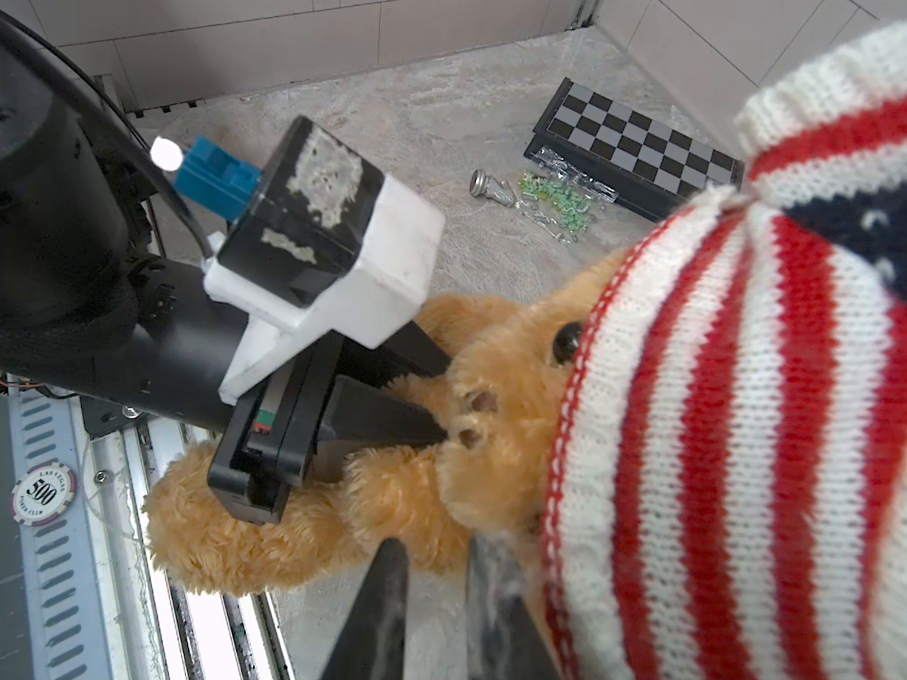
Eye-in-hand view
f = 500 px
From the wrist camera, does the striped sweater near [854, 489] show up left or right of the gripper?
Right
